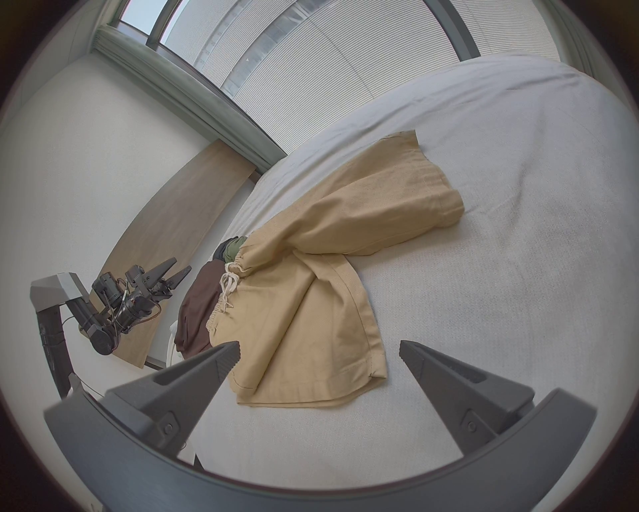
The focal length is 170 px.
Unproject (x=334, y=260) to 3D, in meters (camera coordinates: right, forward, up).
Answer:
(0.019, 0.209, -0.004)

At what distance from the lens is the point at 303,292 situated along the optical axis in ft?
0.738

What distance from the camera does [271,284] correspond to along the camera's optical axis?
0.287 m

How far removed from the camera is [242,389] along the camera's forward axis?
0.180 metres

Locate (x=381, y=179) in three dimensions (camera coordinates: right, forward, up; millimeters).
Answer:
(81, 207, 100)

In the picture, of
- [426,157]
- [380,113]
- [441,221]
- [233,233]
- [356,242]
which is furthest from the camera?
[233,233]

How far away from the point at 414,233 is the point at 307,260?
0.465 ft

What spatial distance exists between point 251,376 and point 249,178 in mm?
1412

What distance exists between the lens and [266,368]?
0.193 m

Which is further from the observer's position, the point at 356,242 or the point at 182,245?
the point at 182,245

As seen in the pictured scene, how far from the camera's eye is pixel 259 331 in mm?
241

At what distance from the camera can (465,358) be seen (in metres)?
0.085

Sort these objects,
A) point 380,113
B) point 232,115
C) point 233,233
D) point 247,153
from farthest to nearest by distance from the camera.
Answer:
point 247,153 → point 232,115 → point 233,233 → point 380,113

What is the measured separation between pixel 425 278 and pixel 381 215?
7.0 cm

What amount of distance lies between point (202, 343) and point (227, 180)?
1099 millimetres

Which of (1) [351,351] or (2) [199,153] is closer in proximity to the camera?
(1) [351,351]

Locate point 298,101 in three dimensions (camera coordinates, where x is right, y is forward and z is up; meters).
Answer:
(-0.137, 0.885, 1.005)

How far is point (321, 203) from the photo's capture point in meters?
0.206

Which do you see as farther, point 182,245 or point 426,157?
point 182,245

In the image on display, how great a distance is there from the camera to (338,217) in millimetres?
183

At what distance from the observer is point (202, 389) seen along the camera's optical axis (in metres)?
0.051

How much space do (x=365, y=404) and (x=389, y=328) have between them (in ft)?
0.220

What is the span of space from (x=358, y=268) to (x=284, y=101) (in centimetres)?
127.7
